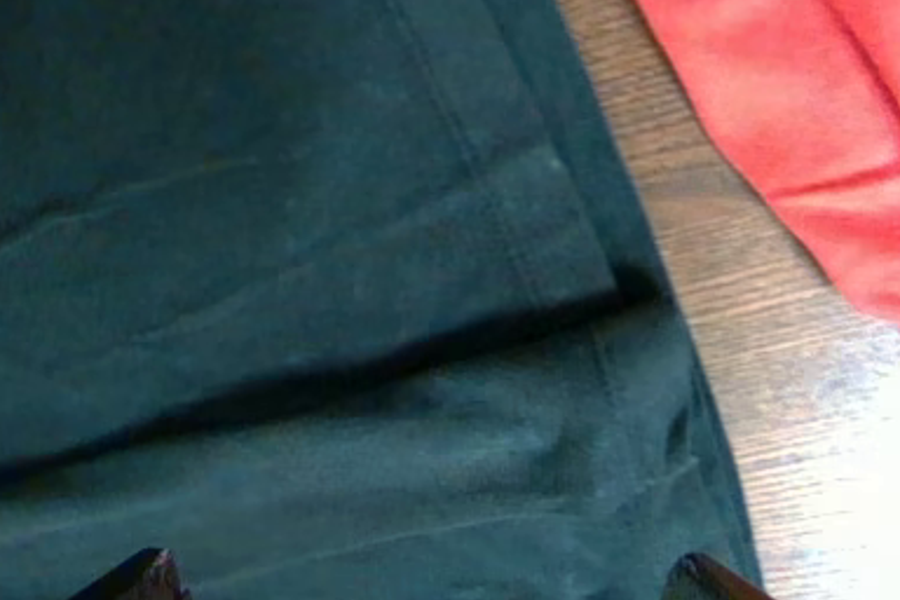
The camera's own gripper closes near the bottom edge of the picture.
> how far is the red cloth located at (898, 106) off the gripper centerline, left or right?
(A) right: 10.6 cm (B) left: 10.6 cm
(A)
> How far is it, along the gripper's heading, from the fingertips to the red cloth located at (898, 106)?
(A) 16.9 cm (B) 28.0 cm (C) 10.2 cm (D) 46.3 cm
(C)
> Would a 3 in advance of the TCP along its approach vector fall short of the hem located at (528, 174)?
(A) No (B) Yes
(B)
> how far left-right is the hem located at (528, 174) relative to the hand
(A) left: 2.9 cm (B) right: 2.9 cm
(B)
